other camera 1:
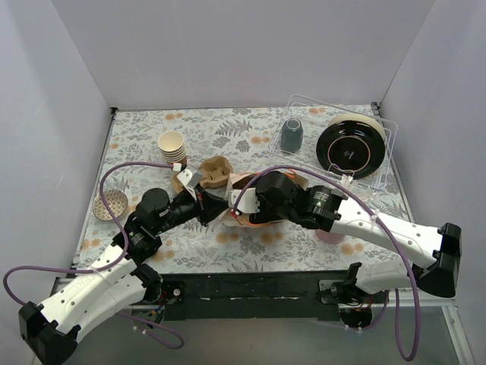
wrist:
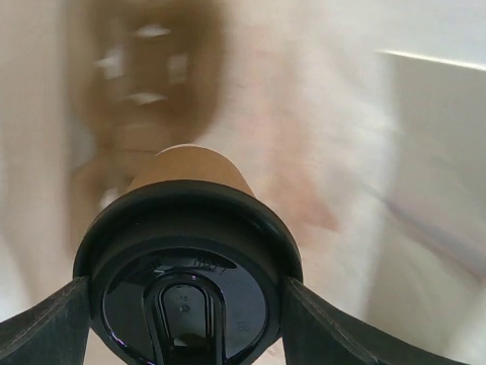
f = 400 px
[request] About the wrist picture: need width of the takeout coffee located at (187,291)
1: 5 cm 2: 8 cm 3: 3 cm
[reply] 2
